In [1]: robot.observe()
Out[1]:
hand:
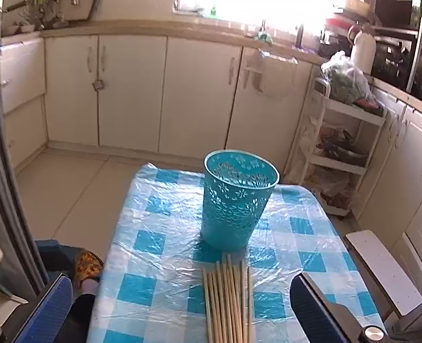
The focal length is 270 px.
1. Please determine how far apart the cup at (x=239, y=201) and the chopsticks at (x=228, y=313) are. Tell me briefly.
roughly 0.181 metres
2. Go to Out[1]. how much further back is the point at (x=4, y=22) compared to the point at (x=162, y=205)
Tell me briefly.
Around 0.687 metres deeper.
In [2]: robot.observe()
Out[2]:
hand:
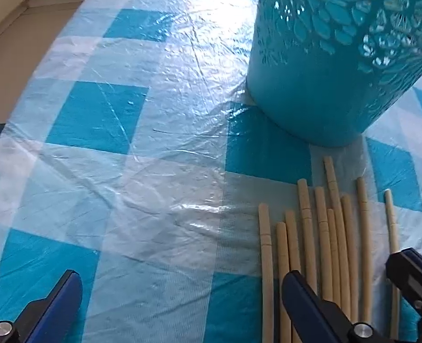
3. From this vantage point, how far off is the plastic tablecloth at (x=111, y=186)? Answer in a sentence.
It's 0.138 metres away.
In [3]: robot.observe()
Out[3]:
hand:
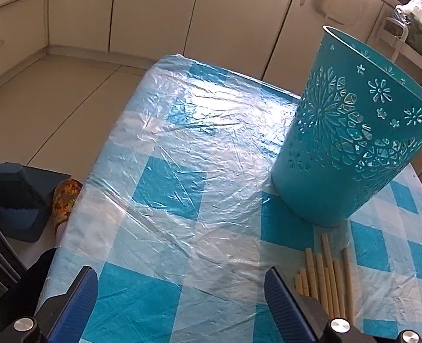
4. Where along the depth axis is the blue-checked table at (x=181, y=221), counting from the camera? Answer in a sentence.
The depth is 0.210 metres.
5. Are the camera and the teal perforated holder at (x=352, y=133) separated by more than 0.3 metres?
No
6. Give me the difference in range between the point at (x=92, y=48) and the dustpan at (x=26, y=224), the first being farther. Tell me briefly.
Just about 0.657 metres.
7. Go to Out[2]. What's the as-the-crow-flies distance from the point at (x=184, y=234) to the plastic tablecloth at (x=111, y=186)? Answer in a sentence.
That's roughly 0.047 metres.
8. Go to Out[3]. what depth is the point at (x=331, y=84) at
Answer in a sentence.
That's 0.178 metres.
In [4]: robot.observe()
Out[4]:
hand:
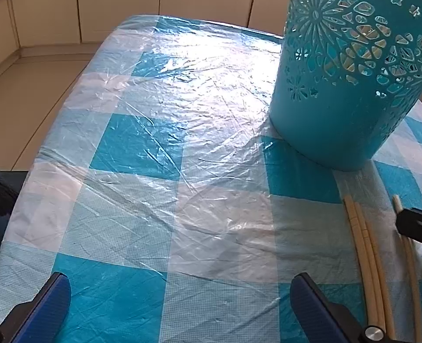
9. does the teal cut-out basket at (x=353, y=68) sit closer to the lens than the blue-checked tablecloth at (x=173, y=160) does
Yes
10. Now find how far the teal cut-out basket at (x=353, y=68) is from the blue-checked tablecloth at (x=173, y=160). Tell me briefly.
~0.125 metres
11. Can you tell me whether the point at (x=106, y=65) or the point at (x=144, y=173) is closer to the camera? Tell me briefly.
The point at (x=144, y=173), I think.
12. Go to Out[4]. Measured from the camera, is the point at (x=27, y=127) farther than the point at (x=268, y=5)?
No
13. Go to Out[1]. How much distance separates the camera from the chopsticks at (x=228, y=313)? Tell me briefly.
Roughly 0.380 metres.
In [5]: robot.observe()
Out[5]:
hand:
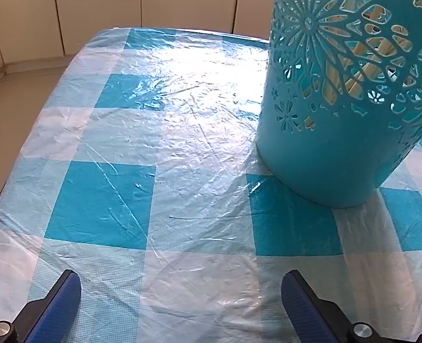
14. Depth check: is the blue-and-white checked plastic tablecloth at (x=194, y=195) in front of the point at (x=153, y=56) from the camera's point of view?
Yes
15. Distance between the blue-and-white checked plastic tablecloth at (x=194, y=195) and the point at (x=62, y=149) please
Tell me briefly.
Straight line: 0.095 metres.
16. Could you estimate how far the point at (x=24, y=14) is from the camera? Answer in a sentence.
The point at (x=24, y=14) sits about 0.833 metres away.
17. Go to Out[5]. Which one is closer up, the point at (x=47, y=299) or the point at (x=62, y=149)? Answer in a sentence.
The point at (x=47, y=299) is closest.
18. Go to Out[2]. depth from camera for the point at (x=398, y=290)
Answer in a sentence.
That's 0.129 metres.
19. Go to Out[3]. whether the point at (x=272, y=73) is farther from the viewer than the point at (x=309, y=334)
Yes
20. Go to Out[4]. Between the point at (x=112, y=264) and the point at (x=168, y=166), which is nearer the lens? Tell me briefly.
The point at (x=112, y=264), I think.
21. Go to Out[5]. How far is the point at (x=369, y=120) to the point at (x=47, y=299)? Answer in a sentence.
My estimate is 0.154 metres.
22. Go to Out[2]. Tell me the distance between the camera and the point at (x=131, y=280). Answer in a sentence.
The camera is 0.116 metres from the point at (x=131, y=280).
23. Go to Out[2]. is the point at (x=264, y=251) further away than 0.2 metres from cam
No
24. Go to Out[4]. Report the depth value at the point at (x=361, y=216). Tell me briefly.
Maybe 0.162 metres.
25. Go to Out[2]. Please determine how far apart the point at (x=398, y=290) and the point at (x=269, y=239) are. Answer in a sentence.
It comes to 0.099 metres.
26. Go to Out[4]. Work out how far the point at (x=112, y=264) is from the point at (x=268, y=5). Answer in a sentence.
My estimate is 1.137 metres.
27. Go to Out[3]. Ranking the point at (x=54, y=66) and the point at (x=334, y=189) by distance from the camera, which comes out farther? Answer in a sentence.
The point at (x=54, y=66) is further away.
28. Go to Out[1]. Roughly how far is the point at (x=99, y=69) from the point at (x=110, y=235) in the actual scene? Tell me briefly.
Around 0.879 metres, point to point.
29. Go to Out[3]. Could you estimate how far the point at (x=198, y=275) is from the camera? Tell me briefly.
0.181 metres from the camera.
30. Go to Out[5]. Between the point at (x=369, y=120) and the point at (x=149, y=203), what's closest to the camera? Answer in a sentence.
That's the point at (x=369, y=120).
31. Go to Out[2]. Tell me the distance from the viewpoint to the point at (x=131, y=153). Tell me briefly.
About 0.150 metres from the camera.
